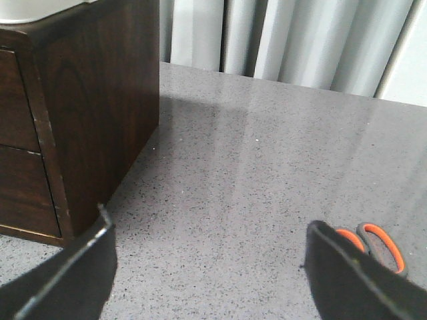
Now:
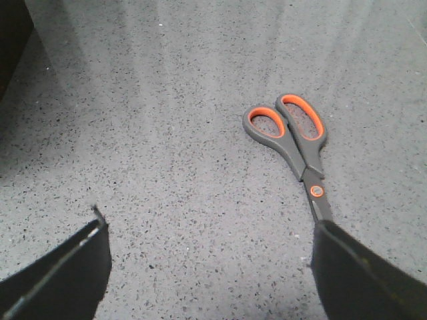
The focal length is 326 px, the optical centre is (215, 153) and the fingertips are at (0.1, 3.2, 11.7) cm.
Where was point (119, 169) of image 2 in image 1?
[209, 254]
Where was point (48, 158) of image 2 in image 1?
[154, 230]
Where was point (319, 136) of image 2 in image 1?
[400, 271]
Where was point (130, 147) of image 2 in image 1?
[221, 237]
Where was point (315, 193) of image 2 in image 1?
out of view
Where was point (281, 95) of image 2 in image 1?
[362, 222]
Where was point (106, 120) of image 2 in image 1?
[204, 209]
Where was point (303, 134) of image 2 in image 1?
[383, 264]
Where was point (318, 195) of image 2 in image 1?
out of view
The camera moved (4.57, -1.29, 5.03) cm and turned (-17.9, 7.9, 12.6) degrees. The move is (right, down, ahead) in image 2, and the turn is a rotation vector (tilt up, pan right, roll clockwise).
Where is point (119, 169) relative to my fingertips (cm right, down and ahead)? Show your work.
Same point in image 1: (209, 254)
Lens distortion: small
Without the rotation = (209, 254) rotated by (17.9, -7.9, -12.6) degrees = (175, 154)
Disparity in x = 175 - 119 = 56 px
Pixels from centre = 175 - 215 = -40 px
Depth = (focal length * move right - pixels from centre * move ahead) / disparity = (326 * 4.57 - (-40) * 5.03) / 56 = (1489.82 - (-201.2)) / 56 = 1691.02 / 56 = 30.2 cm
Right of the camera = (x - centre x) * depth / focal length = (119 - 215) * 30.2 / 326 = -8.9 cm
Down from the camera = (y - centre y) * depth / focal length = (169 - 153) * 30.2 / 326 = 1.5 cm
From the fingertips = (right, down, depth) - fingertips = (-8.9, 1.5, 30.2) - (0.1, 3.2, 11.7) = (-9.0, -1.7, 18.5) cm
Would closing now pinch that exact spot? no
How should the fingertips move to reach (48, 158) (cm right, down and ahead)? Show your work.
Same point in image 1: (154, 230)
Lens distortion: small
Without the rotation = (154, 230) rotated by (17.9, -7.9, -12.6) degrees = (116, 145)
Disparity in x = 116 - 48 = 68 px
Pixels from centre = 116 - 215 = -99 px
Depth = (focal length * move right - pixels from centre * move ahead) / disparity = (326 * 4.57 - (-99) * 5.03) / 68 = (1489.82 - (-497.97)) / 68 = 1987.79 / 68 = 29.2 cm
Right of the camera = (x - centre x) * depth / focal length = (48 - 215) * 29.2 / 326 = -15.0 cm
Down from the camera = (y - centre y) * depth / focal length = (158 - 153) * 29.2 / 326 = 0.4 cm
From the fingertips = (right, down, depth) - fingertips = (-15.0, 0.4, 29.2) - (0.1, 3.2, 11.7) = (-15.1, -2.8, 17.5) cm
Would closing now pinch that exact spot? no
